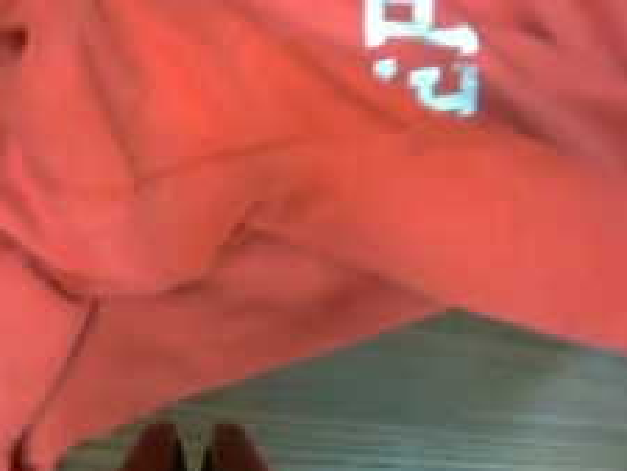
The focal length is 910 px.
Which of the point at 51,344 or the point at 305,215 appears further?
the point at 305,215

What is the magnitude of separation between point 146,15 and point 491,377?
0.26 metres

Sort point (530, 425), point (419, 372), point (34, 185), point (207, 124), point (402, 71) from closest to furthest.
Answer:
1. point (34, 185)
2. point (207, 124)
3. point (402, 71)
4. point (419, 372)
5. point (530, 425)

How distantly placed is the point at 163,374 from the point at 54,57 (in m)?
0.14

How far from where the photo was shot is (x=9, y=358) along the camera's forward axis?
0.33 m

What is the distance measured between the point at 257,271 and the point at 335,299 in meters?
0.04

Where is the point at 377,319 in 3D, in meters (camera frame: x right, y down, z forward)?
(0.028, 0.037, 0.425)

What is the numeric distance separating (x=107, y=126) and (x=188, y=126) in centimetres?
3.6

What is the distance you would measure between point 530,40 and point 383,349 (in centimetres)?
16.7

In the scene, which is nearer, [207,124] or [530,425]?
[207,124]

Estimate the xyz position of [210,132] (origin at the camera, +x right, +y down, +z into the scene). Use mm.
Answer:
(-41, -41, 352)

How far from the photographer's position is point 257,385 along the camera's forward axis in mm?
407

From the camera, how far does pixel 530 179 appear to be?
1.319 ft

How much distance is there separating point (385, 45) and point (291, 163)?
3.17 inches

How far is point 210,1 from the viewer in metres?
0.37

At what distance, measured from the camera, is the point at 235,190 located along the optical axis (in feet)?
1.18

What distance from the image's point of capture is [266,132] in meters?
0.37

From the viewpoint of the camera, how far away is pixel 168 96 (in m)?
0.34

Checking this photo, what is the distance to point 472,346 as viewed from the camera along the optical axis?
0.46 m

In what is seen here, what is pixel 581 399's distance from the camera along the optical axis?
505mm

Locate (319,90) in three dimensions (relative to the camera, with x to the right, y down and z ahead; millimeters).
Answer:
(1, -61, 381)

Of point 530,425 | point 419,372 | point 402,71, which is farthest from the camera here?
point 530,425

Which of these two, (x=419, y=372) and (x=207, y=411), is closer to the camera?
(x=207, y=411)
